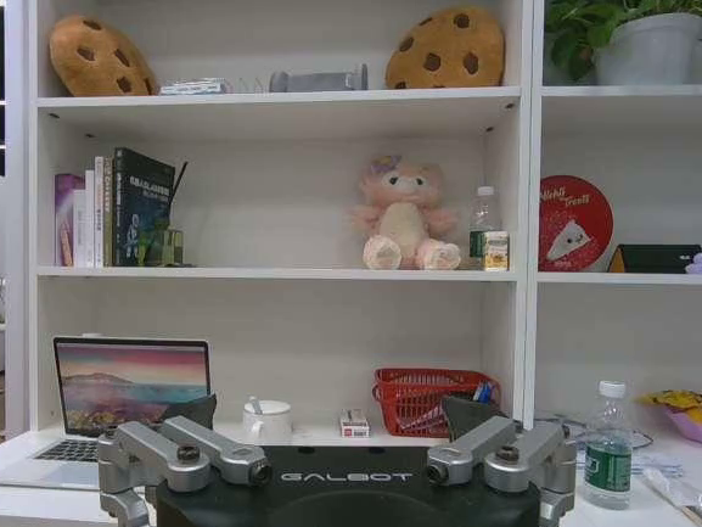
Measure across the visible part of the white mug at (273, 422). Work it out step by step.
Physical size ≈ 8.3 cm
Edge pixels: (243, 422), (291, 422)
Apparent size = 291 - 243 = 48 px
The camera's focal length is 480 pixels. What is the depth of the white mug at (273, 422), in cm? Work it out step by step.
Depth = focal length * physical size / apparent size = 480 * 8.3 / 48 = 83.0 cm
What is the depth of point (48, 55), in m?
1.004
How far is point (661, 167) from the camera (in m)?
1.081
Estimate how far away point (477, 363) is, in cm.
113.4
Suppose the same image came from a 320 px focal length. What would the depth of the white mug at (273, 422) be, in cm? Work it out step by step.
Depth = focal length * physical size / apparent size = 320 * 8.3 / 48 = 55.3 cm
